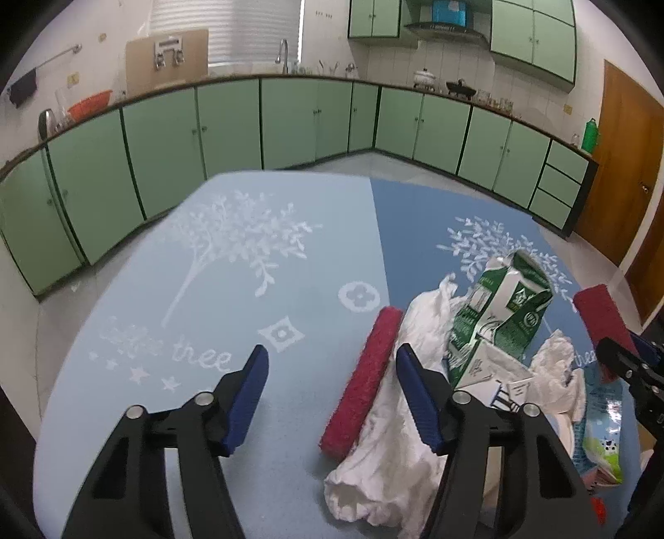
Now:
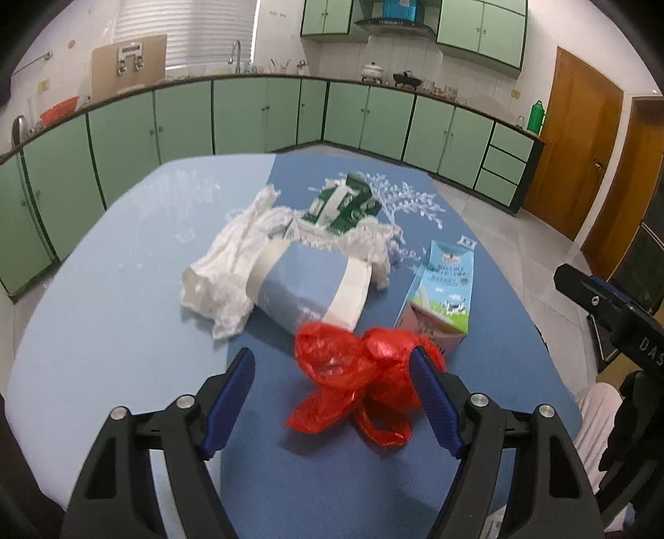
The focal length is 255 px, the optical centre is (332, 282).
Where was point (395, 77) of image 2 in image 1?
[448, 85]
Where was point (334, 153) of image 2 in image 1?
[386, 162]
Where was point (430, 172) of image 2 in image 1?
[485, 189]
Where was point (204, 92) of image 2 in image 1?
[251, 91]
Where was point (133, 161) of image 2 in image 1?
[173, 161]
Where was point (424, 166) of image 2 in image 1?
[480, 182]
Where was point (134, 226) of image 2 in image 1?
[180, 291]
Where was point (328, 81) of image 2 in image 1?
[380, 86]
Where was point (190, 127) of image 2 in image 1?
[236, 128]
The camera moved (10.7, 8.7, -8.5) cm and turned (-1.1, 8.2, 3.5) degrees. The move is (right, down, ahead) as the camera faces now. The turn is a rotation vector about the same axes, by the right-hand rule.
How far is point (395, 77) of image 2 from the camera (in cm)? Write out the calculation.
Same point in image 1: (448, 85)
Lens distortion: too large to triangulate
Estimated depth ≈ 179.9 cm
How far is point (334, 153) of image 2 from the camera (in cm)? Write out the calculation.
Same point in image 1: (386, 162)
Lens distortion: too large to triangulate
Estimated depth ≈ 222.1 cm
